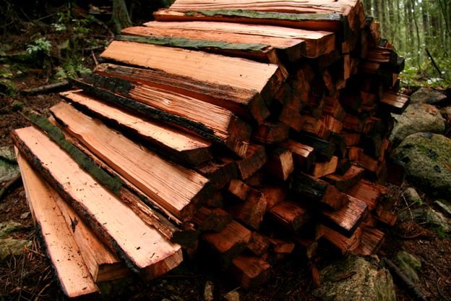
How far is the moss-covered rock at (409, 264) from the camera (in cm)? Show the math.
Edges: (395, 254), (419, 280)
True span ≈ 35.5 cm
Span in the image = sqrt((419 - 395)^2 + (280 - 254)^2) = 35 px
Focal length ≈ 320 px
Depth = focal length * true span / span in the image = 320 * 35.5 / 35 = 324.6 cm
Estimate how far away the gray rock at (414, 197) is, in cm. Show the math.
Edges: (408, 187), (419, 205)
True span ≈ 27.0 cm
Span in the image = sqrt((419 - 408)^2 + (205 - 187)^2) = 21 px
Depth = focal length * true span / span in the image = 320 * 27.0 / 21 = 411.4 cm
